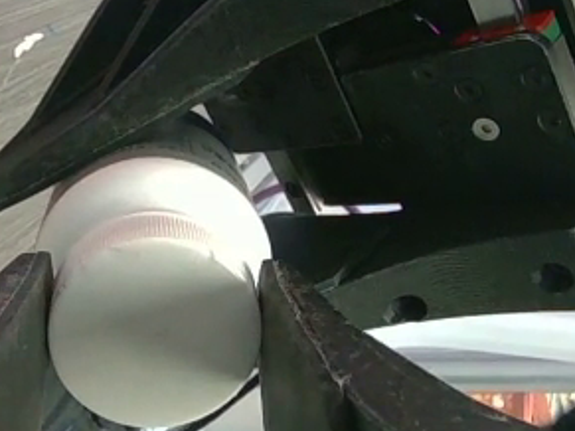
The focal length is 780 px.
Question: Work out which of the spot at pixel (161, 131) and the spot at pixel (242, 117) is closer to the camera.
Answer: spot at pixel (161, 131)

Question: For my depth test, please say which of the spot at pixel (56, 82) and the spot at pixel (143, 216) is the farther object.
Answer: spot at pixel (56, 82)

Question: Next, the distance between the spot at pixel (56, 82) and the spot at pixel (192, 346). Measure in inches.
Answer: 3.3

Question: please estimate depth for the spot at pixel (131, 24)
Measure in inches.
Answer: 7.4

